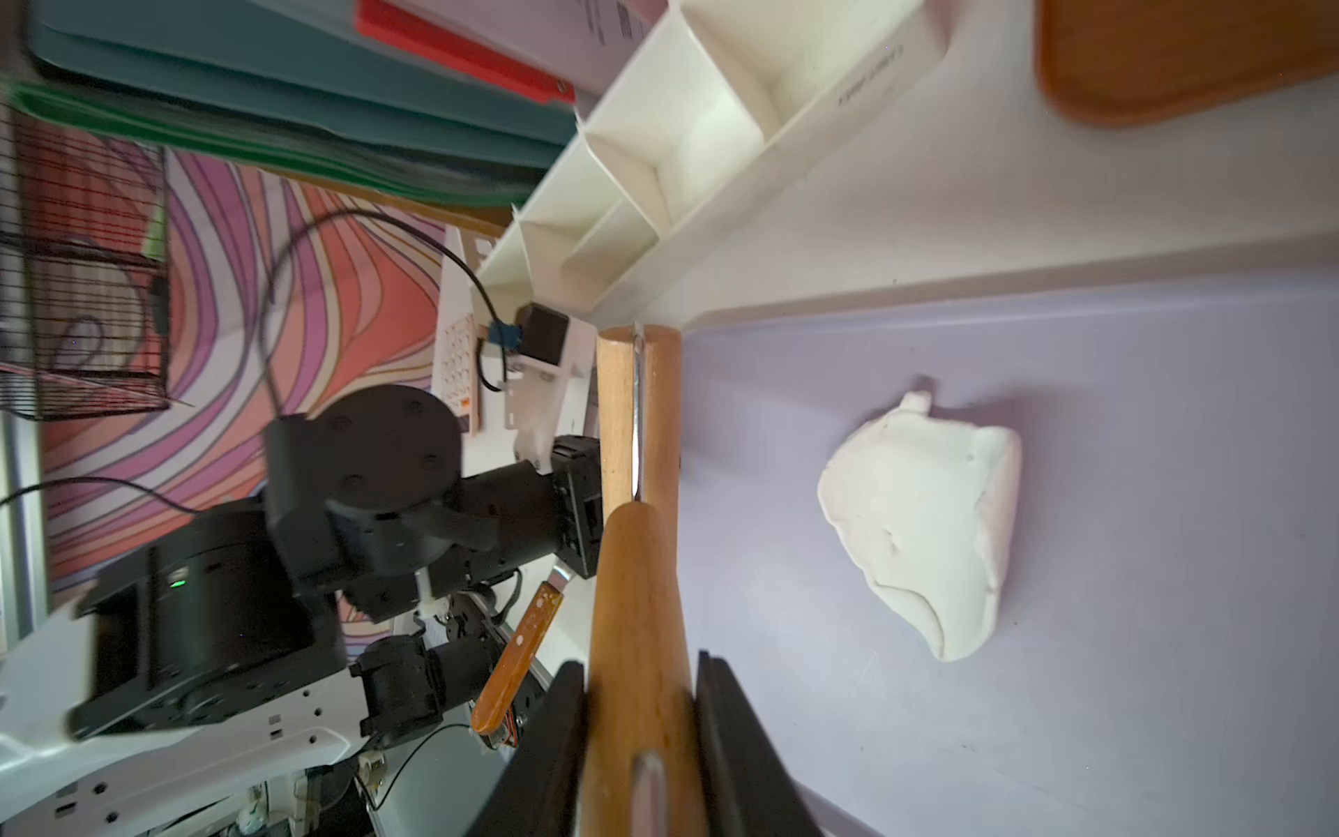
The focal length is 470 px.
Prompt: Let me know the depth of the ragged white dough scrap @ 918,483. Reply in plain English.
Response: Approximately 23.7 centimeters.

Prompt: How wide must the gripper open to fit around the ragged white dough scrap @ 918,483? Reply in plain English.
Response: I'd put it at 9.7 centimeters.

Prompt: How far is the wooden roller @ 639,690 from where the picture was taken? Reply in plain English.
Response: About 7.6 centimeters.

